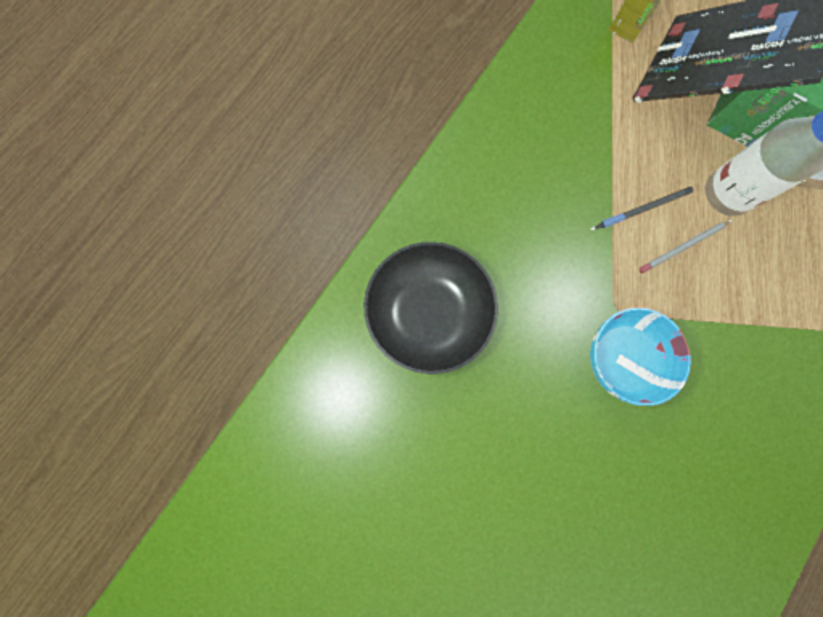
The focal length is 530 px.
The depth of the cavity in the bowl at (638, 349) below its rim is 29 mm.
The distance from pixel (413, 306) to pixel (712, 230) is 317 mm.
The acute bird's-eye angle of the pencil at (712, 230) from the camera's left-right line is 29 deg.
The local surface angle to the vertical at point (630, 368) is 90 deg.
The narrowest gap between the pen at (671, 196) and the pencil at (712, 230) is 41 mm.
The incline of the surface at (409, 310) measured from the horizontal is 0 deg.
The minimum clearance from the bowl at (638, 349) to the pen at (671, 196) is 93 mm.
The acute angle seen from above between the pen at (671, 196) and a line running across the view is 23 deg.
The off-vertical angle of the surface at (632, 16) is 0 deg.
